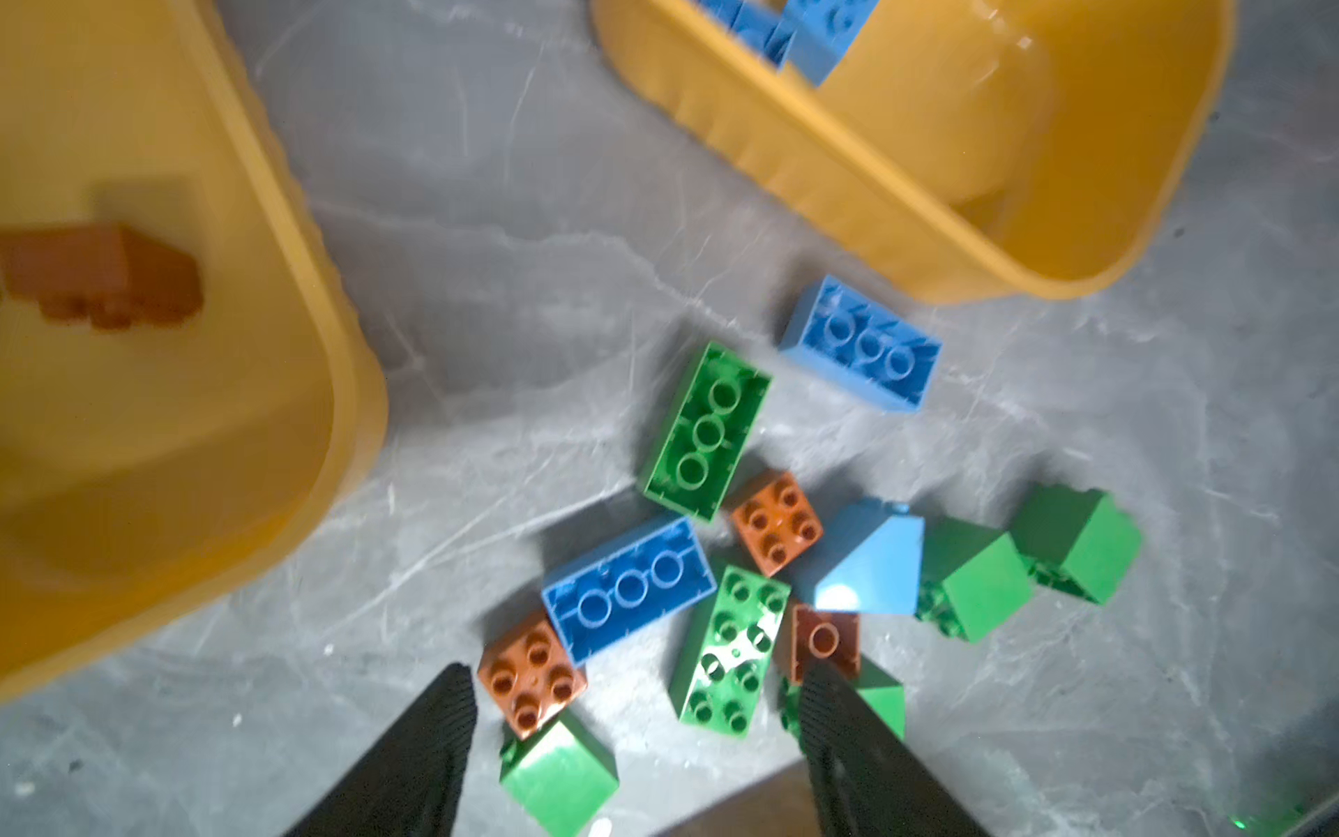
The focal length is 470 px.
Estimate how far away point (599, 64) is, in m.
0.203
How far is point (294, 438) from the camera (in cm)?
18.0
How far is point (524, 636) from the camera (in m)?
0.185
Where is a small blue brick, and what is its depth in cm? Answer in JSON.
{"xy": [644, 577], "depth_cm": 19.1}
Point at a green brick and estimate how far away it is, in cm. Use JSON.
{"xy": [685, 478], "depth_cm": 19.8}
